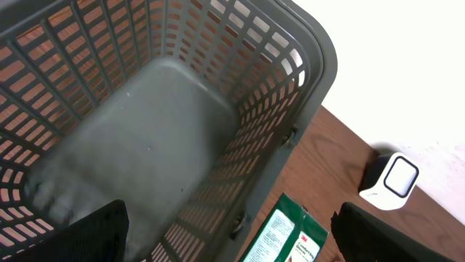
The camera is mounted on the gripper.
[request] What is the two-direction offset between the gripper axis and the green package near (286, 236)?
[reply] 107 mm to the right / 335 mm down
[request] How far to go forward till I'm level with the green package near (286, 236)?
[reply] 268 mm
